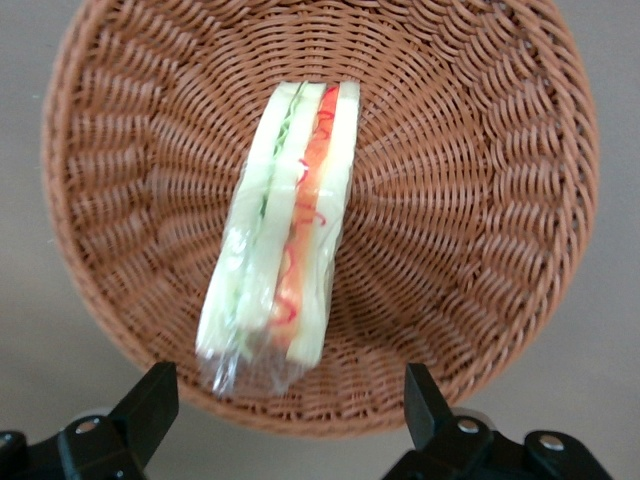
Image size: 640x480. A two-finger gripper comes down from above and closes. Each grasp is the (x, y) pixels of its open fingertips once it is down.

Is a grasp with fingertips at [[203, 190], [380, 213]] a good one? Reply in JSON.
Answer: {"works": true}

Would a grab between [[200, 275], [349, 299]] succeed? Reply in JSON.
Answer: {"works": true}

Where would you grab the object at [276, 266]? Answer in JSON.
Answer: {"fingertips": [[205, 218], [361, 248]]}

